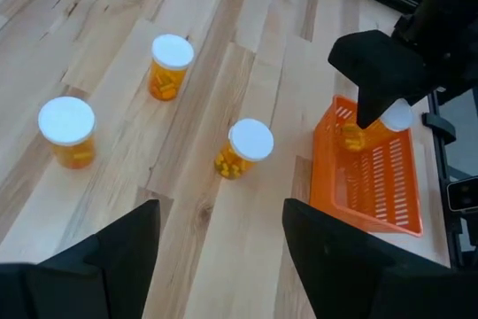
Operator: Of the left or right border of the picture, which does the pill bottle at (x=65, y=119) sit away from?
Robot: right
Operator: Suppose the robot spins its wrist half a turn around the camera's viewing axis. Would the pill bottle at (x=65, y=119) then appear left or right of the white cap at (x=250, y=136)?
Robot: right
